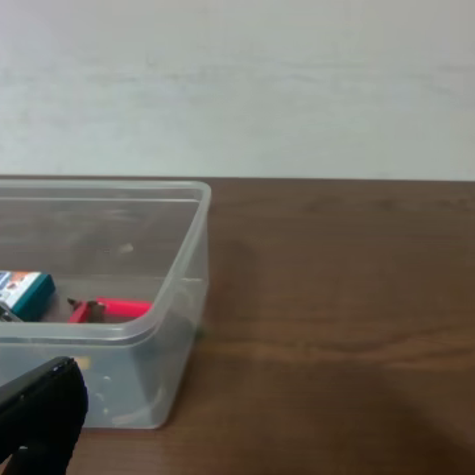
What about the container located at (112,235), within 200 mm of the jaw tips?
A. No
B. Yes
A. No
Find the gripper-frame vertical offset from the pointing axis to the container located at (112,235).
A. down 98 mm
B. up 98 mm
A. down 98 mm
